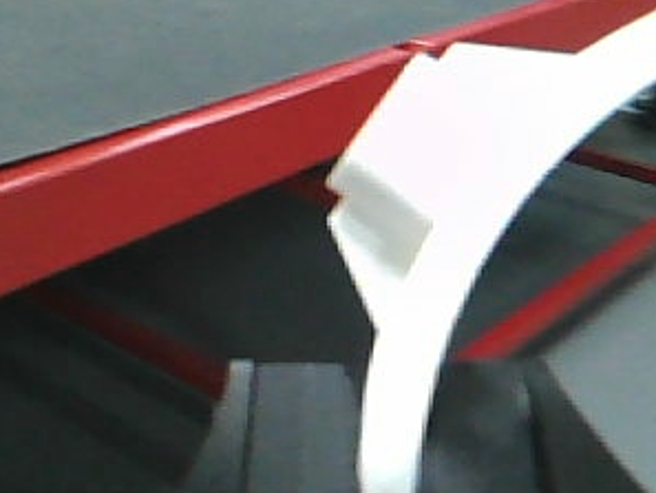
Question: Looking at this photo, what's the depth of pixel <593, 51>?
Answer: It's 11.2 centimetres away.

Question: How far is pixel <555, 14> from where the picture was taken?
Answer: The camera is 145.2 centimetres from pixel <555, 14>.

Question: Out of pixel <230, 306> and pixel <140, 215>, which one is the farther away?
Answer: Pixel <230, 306> lies farther out.

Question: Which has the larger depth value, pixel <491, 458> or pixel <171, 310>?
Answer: Pixel <171, 310>, I'd say.

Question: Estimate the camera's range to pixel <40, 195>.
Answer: 95.3 centimetres, roughly.

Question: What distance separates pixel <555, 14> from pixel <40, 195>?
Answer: approx 79.1 centimetres

